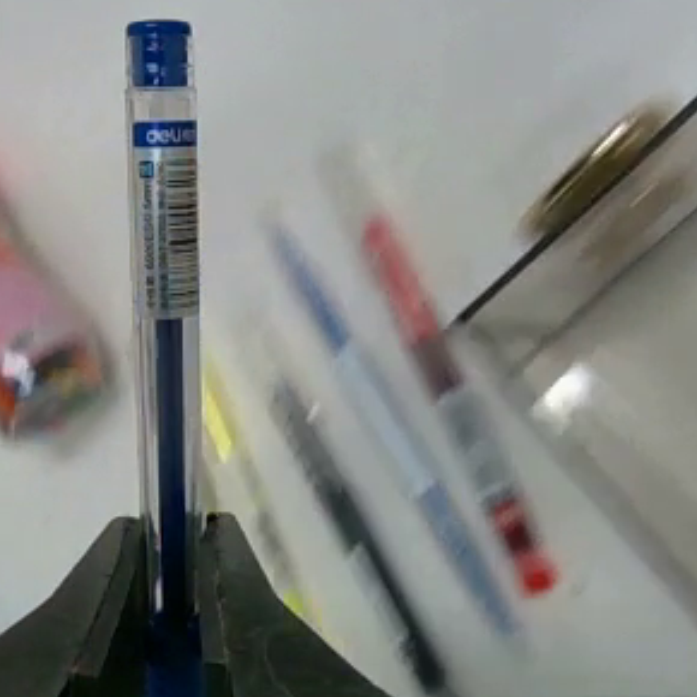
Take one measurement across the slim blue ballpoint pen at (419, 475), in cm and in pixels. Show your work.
Actual span ≈ 13.9 cm
Endpoints: (270, 231), (516, 633)
Apparent span = √((516 - 270)² + (633 - 231)²) = 471 px
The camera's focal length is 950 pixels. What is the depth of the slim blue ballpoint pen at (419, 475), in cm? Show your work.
Depth = focal length · actual span / apparent span = 950 · 13.9 / 471 = 28.0 cm
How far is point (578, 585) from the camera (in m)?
0.248
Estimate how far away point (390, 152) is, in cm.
27.2
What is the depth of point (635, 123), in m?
0.234
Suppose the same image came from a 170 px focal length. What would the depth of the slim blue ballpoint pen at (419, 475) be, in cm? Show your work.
Depth = focal length · actual span / apparent span = 170 · 13.9 / 471 = 5.0 cm
